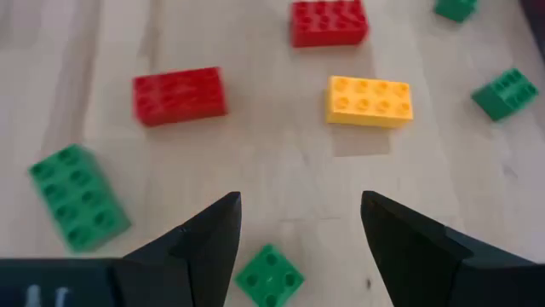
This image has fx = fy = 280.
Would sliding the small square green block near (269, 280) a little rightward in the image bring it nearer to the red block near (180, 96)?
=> No
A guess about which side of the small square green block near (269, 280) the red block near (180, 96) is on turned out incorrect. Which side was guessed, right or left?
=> Right
